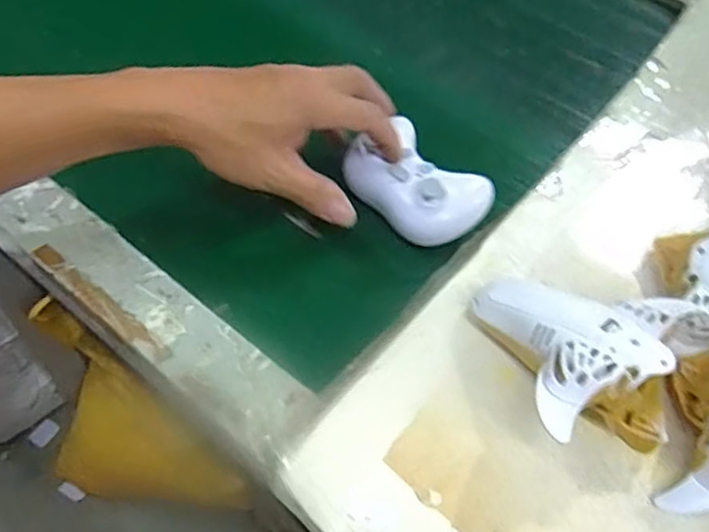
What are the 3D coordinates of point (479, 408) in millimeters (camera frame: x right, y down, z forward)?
(76, 86, 379)

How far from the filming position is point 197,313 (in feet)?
1.332

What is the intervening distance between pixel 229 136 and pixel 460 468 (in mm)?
237

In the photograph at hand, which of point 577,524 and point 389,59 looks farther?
point 389,59

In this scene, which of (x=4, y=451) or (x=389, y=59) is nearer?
(x=389, y=59)

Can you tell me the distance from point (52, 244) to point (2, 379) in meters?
0.689

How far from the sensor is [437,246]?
0.455 metres

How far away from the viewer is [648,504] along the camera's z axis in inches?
13.99

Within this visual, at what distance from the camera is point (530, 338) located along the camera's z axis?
1.208 ft

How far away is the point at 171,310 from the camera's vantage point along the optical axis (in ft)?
1.326

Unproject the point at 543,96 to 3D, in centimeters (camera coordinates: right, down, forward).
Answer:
(17.3, -15.5, 57.1)

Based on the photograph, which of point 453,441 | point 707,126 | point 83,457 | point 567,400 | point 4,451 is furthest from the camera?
point 4,451

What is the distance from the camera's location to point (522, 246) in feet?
1.506

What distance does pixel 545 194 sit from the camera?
485 millimetres

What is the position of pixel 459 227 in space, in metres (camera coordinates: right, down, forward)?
(0.075, -0.028, 0.449)

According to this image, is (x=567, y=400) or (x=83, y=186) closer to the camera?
(x=567, y=400)

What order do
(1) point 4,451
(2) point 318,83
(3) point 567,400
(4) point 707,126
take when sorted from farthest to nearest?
(1) point 4,451 → (4) point 707,126 → (2) point 318,83 → (3) point 567,400

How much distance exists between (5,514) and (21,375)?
9.65 inches

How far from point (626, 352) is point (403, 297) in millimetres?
151

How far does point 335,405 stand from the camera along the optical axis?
37.0 cm

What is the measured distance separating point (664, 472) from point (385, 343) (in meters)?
0.181

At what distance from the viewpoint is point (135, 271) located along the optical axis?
420 millimetres

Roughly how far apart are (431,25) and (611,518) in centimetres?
46.2
